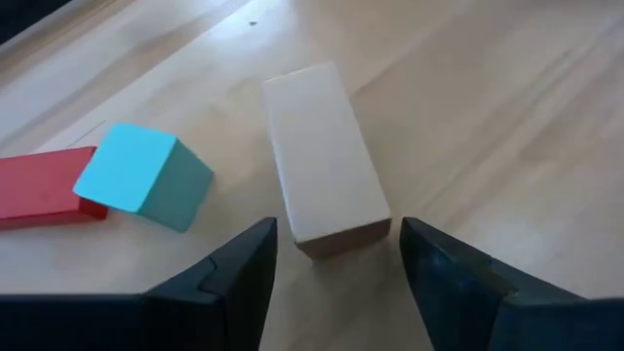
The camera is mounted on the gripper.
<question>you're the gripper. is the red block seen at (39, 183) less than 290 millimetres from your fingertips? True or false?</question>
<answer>True</answer>
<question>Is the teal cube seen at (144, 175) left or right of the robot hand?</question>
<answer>left</answer>
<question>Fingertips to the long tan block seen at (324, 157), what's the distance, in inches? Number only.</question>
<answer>1.1</answer>
